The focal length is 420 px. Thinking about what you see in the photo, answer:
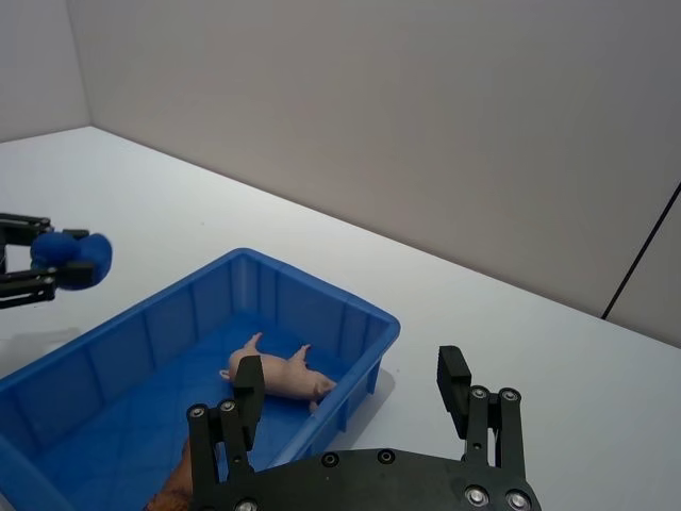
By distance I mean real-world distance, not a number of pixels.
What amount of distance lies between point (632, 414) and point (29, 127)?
1.03 metres

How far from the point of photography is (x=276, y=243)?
0.56m

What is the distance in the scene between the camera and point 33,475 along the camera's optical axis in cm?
21.6

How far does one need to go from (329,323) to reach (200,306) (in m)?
0.12

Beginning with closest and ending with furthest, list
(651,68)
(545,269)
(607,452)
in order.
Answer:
(607,452) < (651,68) < (545,269)

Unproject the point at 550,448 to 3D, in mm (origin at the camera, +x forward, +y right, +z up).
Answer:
(338, 172, -157)

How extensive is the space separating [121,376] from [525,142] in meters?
0.46

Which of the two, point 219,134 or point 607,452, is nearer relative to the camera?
point 607,452

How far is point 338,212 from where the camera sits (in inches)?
25.15

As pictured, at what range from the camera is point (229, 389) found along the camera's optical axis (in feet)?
1.15

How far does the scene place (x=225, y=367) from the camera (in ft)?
1.21

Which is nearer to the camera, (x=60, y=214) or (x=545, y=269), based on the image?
(x=545, y=269)

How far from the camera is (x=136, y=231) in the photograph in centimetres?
55.2

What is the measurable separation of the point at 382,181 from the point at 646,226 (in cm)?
30.7

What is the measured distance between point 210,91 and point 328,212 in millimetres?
277

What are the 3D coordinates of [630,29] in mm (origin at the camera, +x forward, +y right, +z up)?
(379, 266, 207)

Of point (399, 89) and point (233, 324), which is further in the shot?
point (399, 89)

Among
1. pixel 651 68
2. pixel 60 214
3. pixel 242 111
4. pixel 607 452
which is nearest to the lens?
pixel 607 452

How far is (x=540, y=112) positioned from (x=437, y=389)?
1.012 ft

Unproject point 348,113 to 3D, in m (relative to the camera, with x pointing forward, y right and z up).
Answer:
(0.562, 0.014, 0.192)

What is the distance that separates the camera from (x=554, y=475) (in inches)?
12.53

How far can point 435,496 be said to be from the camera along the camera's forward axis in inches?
4.01

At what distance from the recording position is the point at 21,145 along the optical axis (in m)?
0.76
